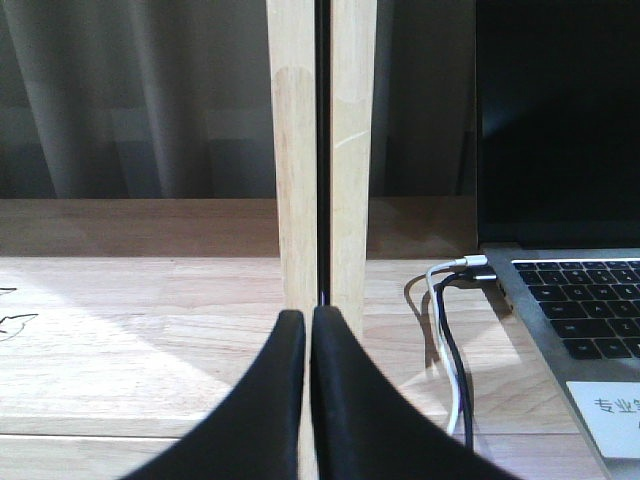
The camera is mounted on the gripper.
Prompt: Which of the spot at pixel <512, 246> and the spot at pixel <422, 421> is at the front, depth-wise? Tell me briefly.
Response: Should be the spot at pixel <422, 421>.

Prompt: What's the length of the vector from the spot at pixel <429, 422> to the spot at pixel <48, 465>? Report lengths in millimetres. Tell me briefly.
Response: roughly 291 millimetres

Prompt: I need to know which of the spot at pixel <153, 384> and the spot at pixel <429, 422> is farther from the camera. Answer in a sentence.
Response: The more distant is the spot at pixel <153, 384>.

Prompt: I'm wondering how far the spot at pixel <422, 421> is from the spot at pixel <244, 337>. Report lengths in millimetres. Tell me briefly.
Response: Roughly 292 millimetres in a straight line.

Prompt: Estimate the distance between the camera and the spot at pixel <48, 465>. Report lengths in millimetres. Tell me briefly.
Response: Close to 284 millimetres.

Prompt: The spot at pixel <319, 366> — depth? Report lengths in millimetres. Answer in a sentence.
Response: I'd estimate 92 millimetres.

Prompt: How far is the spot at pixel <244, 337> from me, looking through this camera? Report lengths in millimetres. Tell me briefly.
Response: Looks like 352 millimetres.

